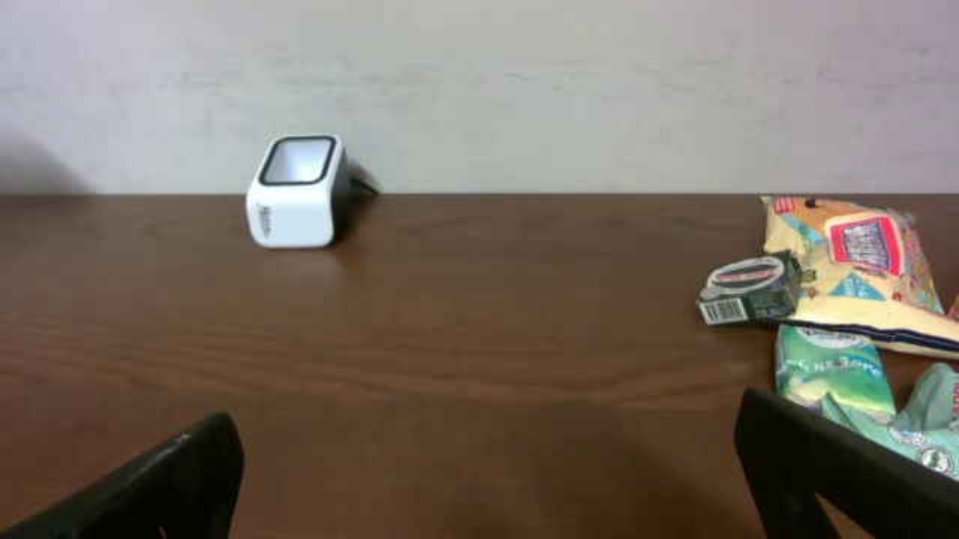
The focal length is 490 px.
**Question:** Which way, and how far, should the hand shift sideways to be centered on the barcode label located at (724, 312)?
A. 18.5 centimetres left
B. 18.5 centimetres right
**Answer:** B.

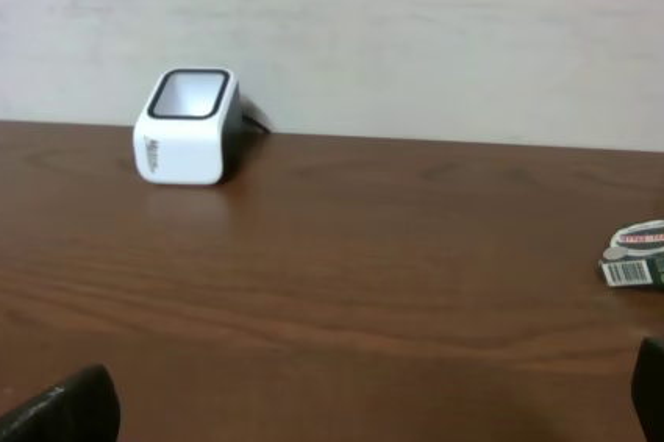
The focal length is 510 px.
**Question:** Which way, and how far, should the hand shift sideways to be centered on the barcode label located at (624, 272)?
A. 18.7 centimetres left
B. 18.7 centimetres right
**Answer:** B.

